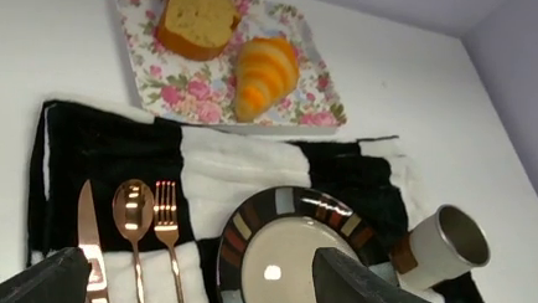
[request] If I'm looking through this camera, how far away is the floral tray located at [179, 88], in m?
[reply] Its depth is about 0.567 m.
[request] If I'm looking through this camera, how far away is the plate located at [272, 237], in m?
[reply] Its depth is about 0.507 m.
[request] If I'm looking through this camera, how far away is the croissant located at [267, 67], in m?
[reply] Its depth is about 0.587 m.
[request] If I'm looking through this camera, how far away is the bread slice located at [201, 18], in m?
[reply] Its depth is about 0.598 m.
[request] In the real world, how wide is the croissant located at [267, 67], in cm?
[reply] Close to 8.0 cm.
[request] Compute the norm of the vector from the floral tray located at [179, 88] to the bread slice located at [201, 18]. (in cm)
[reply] 10.3 cm
